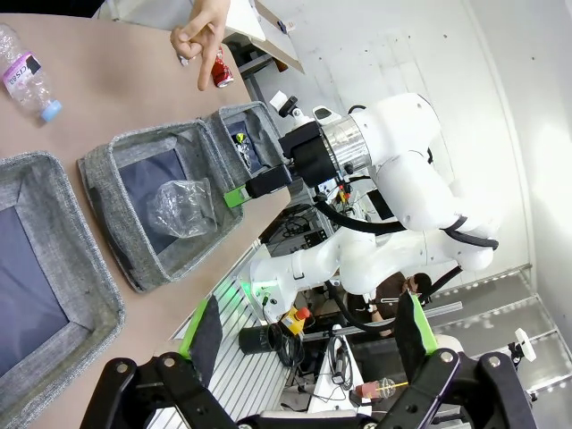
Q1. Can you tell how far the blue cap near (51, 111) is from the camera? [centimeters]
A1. Its depth is about 33.7 centimeters.

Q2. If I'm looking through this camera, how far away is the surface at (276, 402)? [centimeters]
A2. Depth: 93.2 centimeters.

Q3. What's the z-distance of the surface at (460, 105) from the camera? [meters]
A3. Around 2.908 meters.

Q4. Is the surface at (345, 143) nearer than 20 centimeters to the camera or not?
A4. no

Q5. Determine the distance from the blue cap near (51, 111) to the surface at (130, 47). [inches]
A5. 12.0 inches

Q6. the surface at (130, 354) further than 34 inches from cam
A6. no

